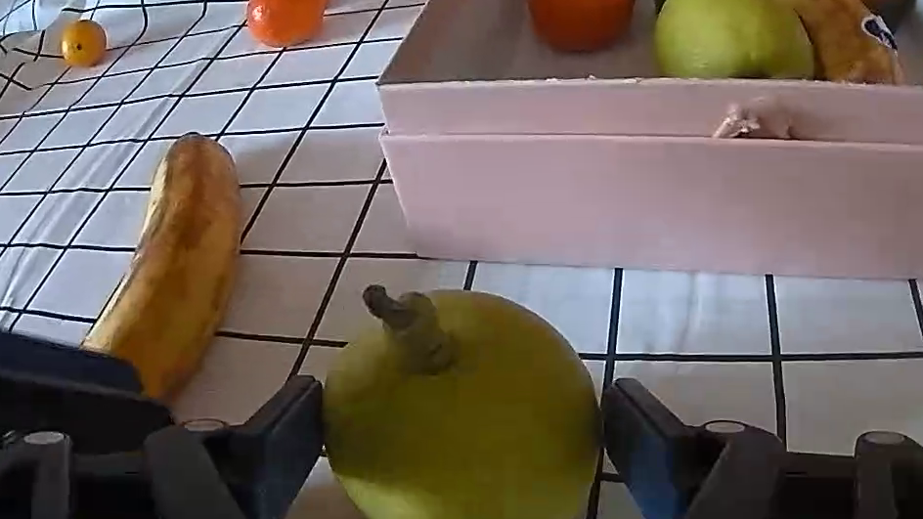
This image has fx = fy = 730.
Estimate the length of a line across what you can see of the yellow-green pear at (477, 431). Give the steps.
True size ≈ 5.0 cm
Endpoints: (325, 423), (599, 439)
Apparent size = sqrt((599 - 325)^2 + (439 - 423)^2) = 274 px
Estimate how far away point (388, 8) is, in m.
0.40
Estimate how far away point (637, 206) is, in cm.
20.2
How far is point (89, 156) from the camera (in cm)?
34.9
